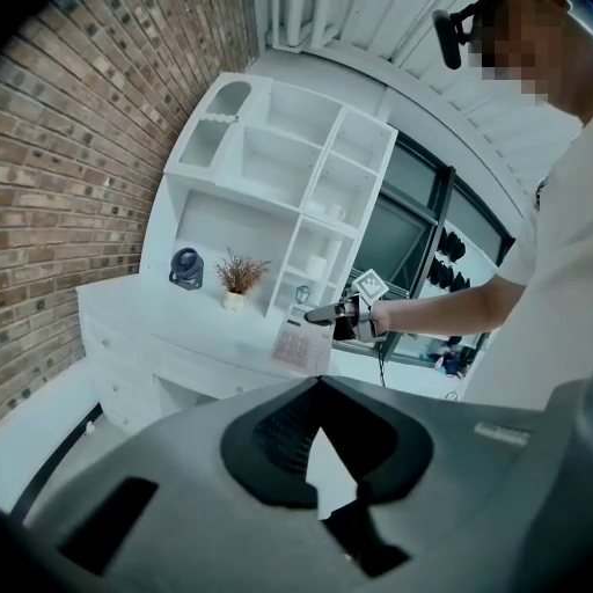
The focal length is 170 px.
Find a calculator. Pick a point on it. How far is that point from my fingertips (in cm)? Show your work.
Where the fingertips would meet: at (324, 374), depth ≈ 11.0 cm
Calculator: at (301, 345), depth ≈ 36.0 cm
Forward = object depth - fingertip depth = 36.0 - 11.0 = 25.0 cm
Right of the fingertips ≈ -3.1 cm
Down from the fingertips ≈ 5.7 cm
Total distance = √(forward² + right² + down²) = √(25.0² + (-3.1)² + 5.7²) = 25.8 cm
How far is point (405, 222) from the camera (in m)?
1.53
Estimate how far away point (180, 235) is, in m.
0.91
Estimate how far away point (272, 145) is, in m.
0.73
